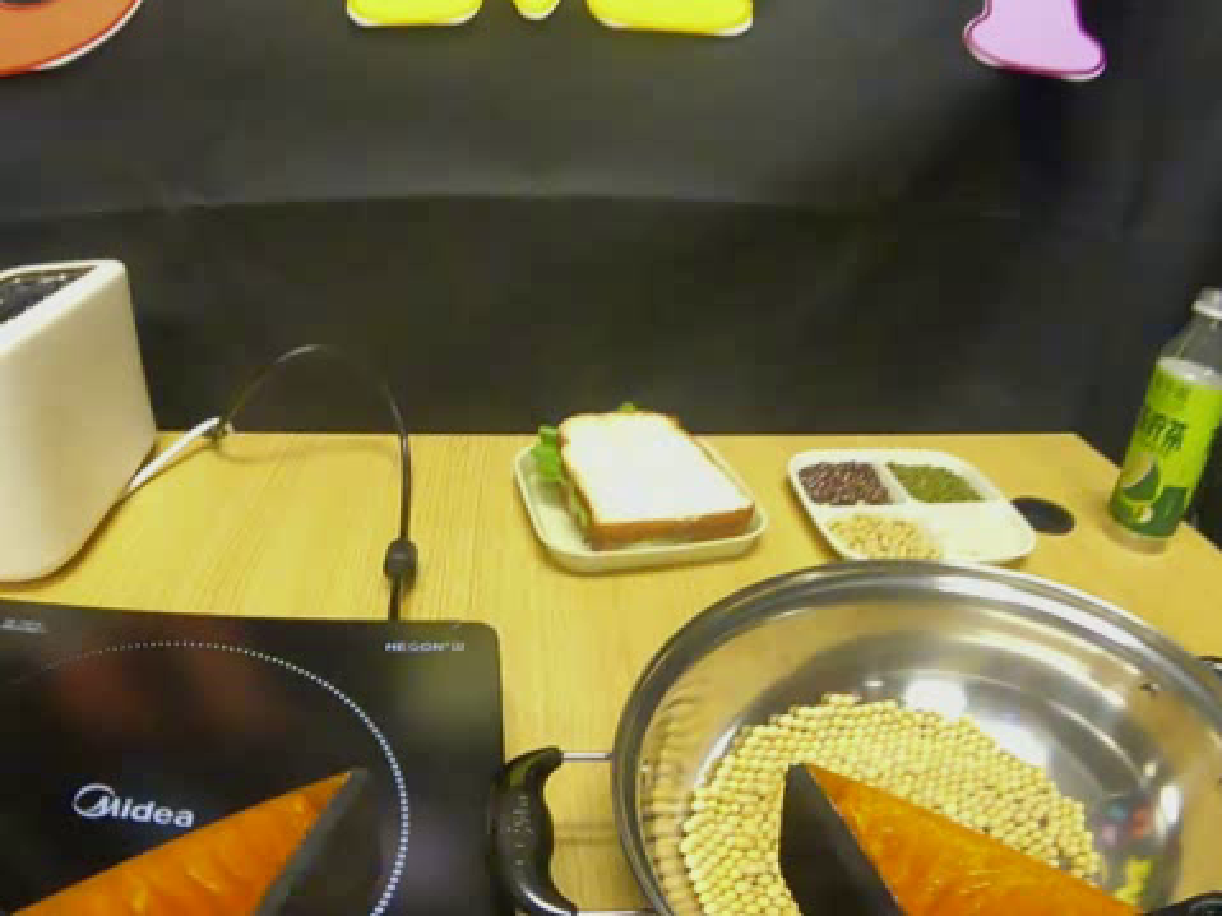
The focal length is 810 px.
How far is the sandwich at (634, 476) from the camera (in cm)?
52.1
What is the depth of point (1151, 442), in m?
0.47
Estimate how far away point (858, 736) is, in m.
0.32
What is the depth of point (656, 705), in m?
0.27
